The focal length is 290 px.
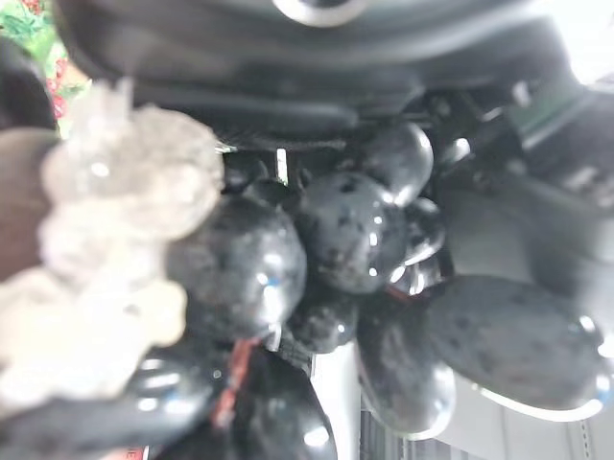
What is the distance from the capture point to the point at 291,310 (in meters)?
0.063

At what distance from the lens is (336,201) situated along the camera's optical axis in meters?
0.064

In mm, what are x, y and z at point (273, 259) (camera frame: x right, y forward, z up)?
(-10, 56, -4)

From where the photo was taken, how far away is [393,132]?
0.069m

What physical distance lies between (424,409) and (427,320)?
0.070 ft

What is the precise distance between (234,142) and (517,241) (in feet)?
0.225

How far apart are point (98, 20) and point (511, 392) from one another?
0.100 m

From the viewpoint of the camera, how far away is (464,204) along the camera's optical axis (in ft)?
0.239

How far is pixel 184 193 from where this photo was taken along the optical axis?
0.157 ft

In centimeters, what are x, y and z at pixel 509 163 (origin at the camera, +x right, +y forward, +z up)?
(3.9, 6.2, 1.6)

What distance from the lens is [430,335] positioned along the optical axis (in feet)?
0.227

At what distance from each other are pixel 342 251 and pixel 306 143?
2.9 centimetres

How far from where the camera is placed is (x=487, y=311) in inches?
2.47

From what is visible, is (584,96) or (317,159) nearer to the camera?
(584,96)

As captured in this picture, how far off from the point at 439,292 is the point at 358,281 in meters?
0.021

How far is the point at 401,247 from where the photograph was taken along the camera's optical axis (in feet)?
0.225

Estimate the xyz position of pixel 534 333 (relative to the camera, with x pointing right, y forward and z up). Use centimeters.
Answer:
(4.2, 5.9, -1.9)

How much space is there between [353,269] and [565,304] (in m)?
0.044

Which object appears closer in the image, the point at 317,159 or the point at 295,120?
the point at 295,120

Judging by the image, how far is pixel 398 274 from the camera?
72mm
